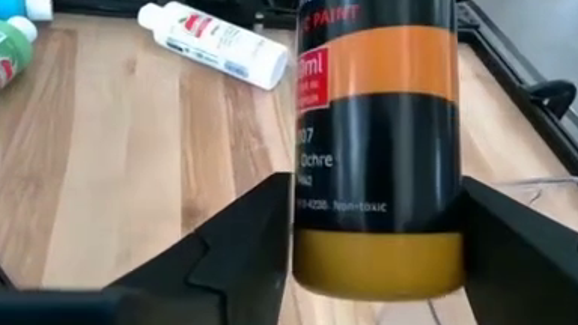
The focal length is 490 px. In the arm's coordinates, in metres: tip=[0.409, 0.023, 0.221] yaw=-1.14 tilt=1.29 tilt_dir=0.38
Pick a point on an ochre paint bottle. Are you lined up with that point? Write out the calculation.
Ochre paint bottle: at (377, 125)
Where the gripper would land if lowered vertically: (372, 193)
Gap right in the picture ≈ -0.005 m
Gap up in the picture ≈ -0.003 m
Picture right, in the arm's axes = (cos(yaw), sin(yaw)) = (cos(-1.14), sin(-1.14)) = (0.418, -0.909)
Picture up, in the arm's axes = (-sin(yaw), cos(yaw)) = (0.909, 0.418)
Move = gap right · picture right + gap up · picture up = -0.005 · (0.418, -0.909) + (-0.003) · (0.909, 0.418) = (-0.005, 0.003) m
Target = tip + move = (0.409, 0.023) + (-0.005, 0.003) = (0.404, 0.026) m
Length of the move = √((-0.005)² + 0.003²) = 0.006 m
Lined up (within 0.02 m)? 0.006 < 0.02, so yes
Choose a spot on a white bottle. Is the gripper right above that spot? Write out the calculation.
White bottle: at (193, 33)
Where the gripper would land if lowered vertically: (372, 193)
Gap right in the picture ≈ -0.111 m
Gap up in the picture ≈ 0.369 m
Picture right, in the arm's axes = (cos(yaw), sin(yaw)) = (cos(-1.14), sin(-1.14)) = (0.418, -0.909)
Picture up, in the arm's axes = (-sin(yaw), cos(yaw)) = (0.909, 0.418)
Move = gap right · picture right + gap up · picture up = -0.111 · (0.418, -0.909) + 0.369 · (0.909, 0.418) = (0.289, 0.255) m
Target = tip + move = (0.409, 0.023) + (0.289, 0.255) = (0.698, 0.278) m
Length of the move = √(0.289² + 0.255²) = 0.385 m
Lined up (within 0.02 m)? 0.385 ≥ 0.02, so no
